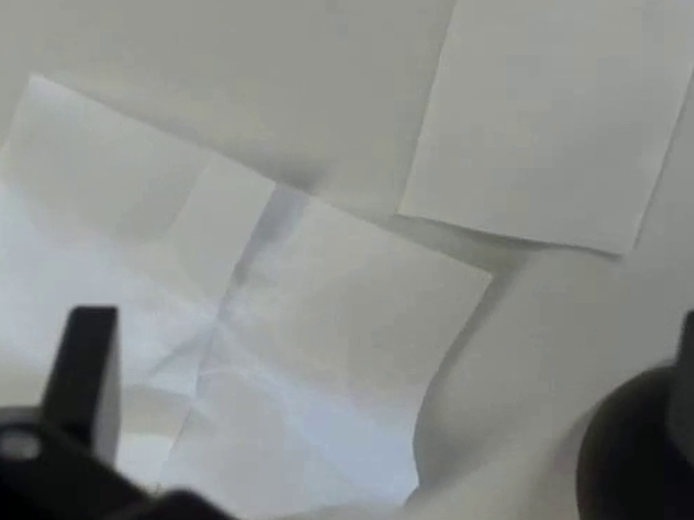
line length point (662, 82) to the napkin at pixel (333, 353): 14 cm
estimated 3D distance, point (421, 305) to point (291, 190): 6 cm
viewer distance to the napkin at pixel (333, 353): 35 cm
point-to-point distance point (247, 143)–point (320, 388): 9 cm
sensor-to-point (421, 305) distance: 35 cm
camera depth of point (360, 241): 34 cm
